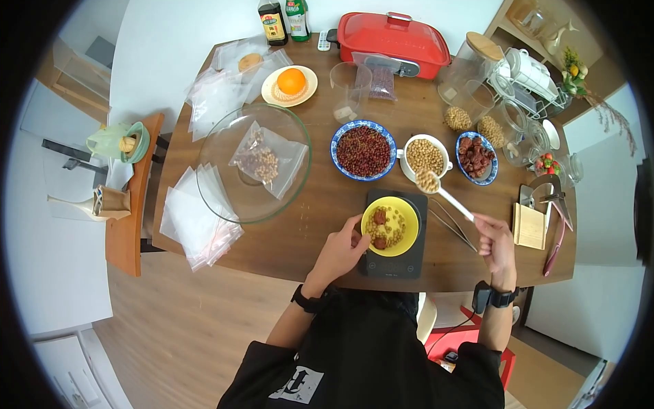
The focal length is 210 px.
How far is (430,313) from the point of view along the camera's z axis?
0.618m

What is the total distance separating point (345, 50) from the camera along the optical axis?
47.8 cm

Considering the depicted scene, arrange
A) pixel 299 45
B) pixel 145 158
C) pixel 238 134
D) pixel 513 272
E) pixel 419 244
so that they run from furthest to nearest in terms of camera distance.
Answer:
pixel 145 158
pixel 299 45
pixel 238 134
pixel 419 244
pixel 513 272

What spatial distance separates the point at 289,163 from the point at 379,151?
205 millimetres

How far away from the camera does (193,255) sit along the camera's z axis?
445 mm

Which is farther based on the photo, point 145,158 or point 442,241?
point 145,158

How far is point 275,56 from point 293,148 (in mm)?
373

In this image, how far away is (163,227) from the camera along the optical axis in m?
0.438

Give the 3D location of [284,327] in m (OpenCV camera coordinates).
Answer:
(-0.082, 0.234, 0.350)

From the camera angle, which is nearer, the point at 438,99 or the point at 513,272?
the point at 513,272

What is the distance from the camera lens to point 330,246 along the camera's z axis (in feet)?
1.250

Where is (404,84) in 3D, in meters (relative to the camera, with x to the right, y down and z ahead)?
(0.222, -0.350, 0.511)

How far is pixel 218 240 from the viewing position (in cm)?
45.1

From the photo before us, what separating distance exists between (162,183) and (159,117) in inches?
29.81

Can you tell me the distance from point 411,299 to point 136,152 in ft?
4.407

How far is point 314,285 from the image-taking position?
354 millimetres

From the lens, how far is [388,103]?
0.504 metres

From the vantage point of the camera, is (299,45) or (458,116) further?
(299,45)

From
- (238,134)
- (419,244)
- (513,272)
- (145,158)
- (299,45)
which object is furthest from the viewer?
(145,158)

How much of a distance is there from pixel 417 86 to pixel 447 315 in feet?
4.436

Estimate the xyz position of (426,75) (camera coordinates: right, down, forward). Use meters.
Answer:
(0.282, -0.373, 0.474)

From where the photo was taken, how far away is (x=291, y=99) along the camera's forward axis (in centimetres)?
51.1

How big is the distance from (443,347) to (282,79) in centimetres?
114.9
